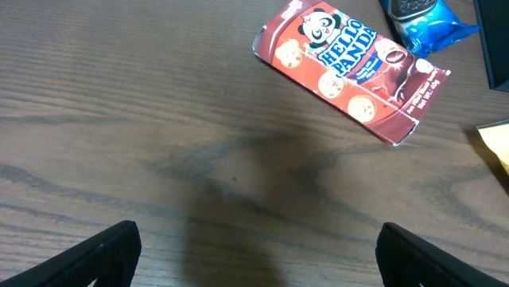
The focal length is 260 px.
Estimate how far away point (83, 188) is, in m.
0.20
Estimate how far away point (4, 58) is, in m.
0.23
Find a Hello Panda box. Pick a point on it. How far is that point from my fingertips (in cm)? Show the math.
Where the fingertips would meet: pixel (254, 236), depth ≈ 9.5 cm
Hello Panda box: pixel (350, 68), depth ≈ 19.8 cm
Ahead = object depth − fingertip depth = 19.8 − 9.5 = 10.3 cm
Right of the fingertips ≈ 7.3 cm
Down from the fingertips ≈ -9.2 cm
Distance = √(ahead² + right² + down²) = √(10.3² + 7.3² + (-9.2)²) = 15.6 cm
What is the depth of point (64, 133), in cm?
21.0
